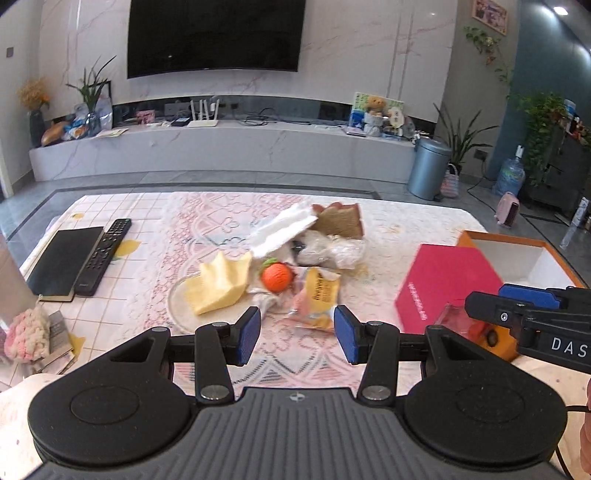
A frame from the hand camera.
1. How far from the camera would you say the surface at (112,77) is? Give it in centimetres. Answer in a sentence.
I'd estimate 143 centimetres.
2. How far into the scene is the yellow cloth, counting from the camera? Give it in centimetres. Tell me briefly.
39 centimetres, roughly.
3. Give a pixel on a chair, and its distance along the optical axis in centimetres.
I don't see a chair.
4. What depth would a depth sensor at the camera report for the surface at (456,124)? Give it in centimetres. Tell me briefly.
Roughly 188 centimetres from the viewpoint.
5. Point to the black notebook.
(63,260)
